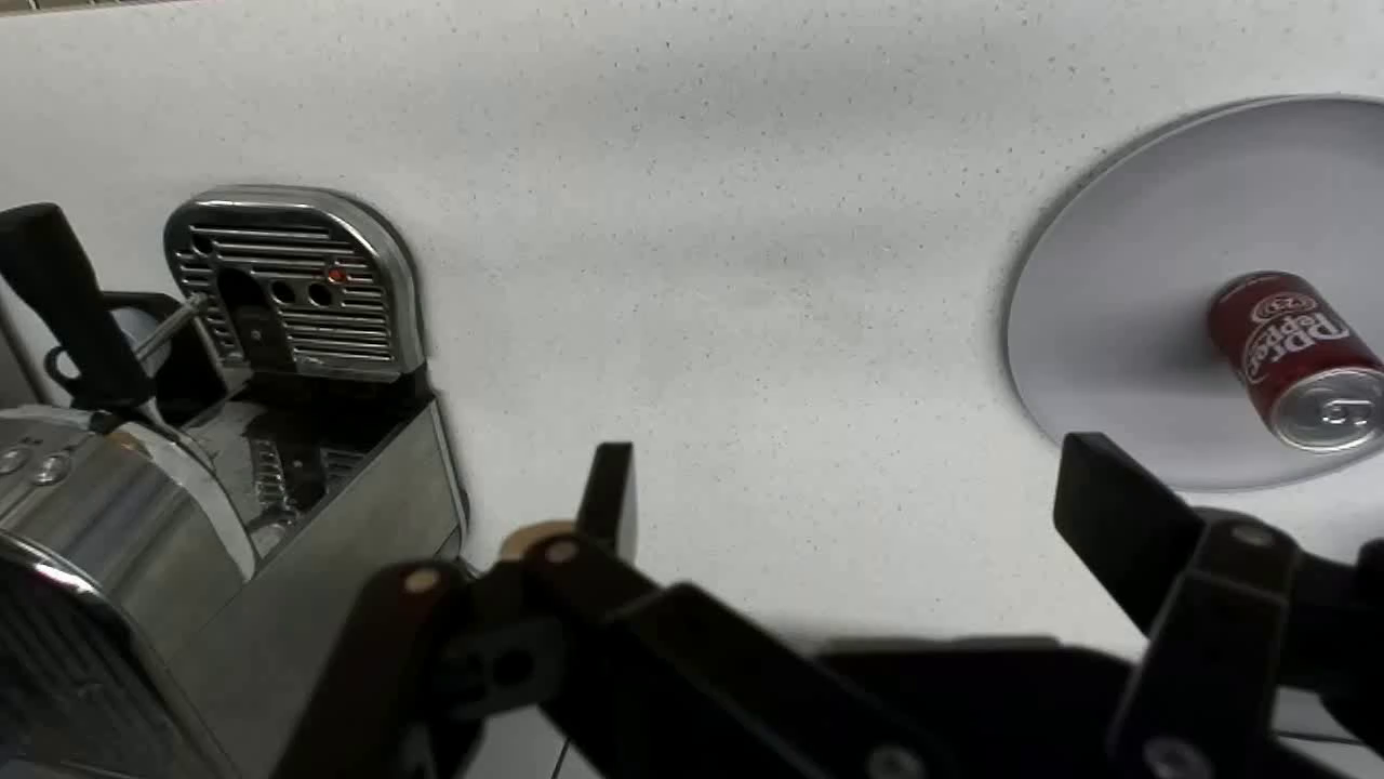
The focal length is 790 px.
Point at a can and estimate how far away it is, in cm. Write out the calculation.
Location: (1309, 371)
Opposite edges: (1253, 404), (1345, 321)
Span in the image = √((1345 - 1253)² + (404 - 321)²) = 124 px
True span ≈ 6.1 cm
Depth = focal length × true span / span in the image = 790 × 6.1 / 124 = 38.9 cm
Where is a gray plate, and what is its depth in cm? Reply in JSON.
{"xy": [1247, 193], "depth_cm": 44.2}
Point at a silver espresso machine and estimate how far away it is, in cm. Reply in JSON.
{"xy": [213, 499], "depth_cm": 45.8}
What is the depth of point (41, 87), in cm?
58.2
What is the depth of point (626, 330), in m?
0.59
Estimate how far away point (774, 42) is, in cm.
45.5
